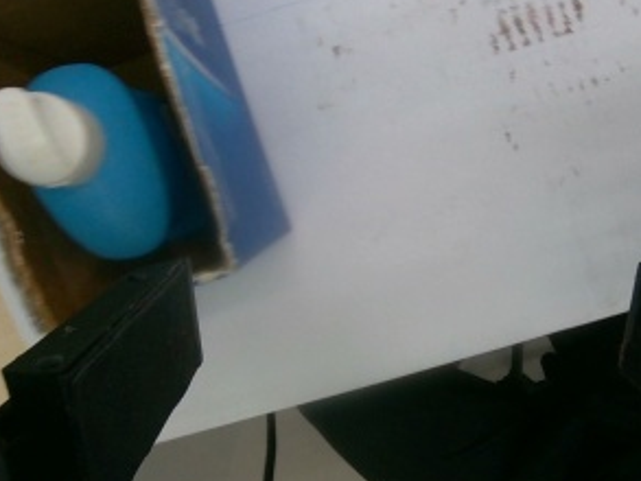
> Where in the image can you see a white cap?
44,134
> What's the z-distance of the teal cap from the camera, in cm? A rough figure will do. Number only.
no teal cap in this image
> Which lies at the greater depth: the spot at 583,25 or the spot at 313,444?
spot at 313,444
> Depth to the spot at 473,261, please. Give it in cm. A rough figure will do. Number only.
37
